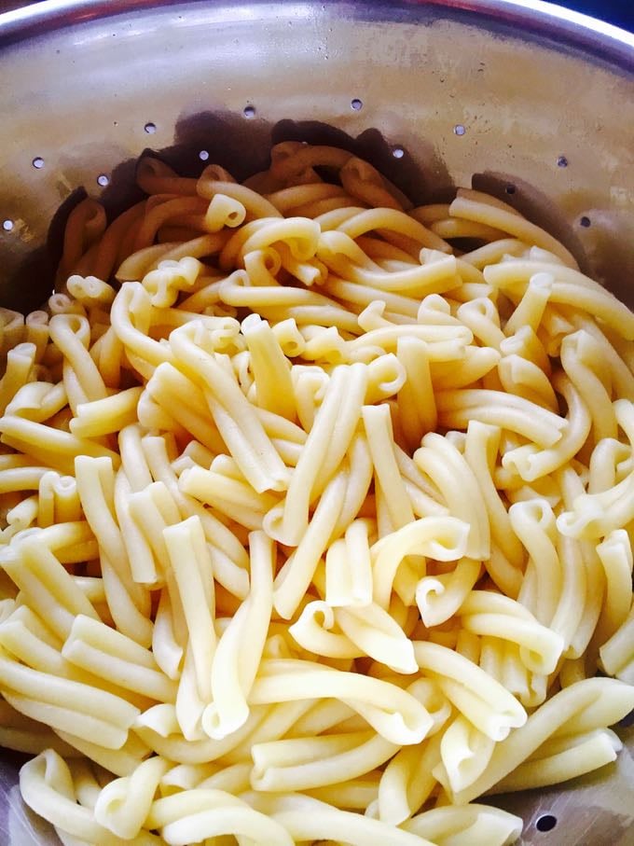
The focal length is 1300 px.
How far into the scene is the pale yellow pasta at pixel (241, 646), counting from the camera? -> 0.318 m
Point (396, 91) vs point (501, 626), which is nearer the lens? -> Point (501, 626)
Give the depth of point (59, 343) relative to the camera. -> 0.361 m
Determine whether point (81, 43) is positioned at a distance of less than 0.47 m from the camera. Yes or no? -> Yes
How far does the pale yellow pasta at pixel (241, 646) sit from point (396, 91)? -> 0.162 m
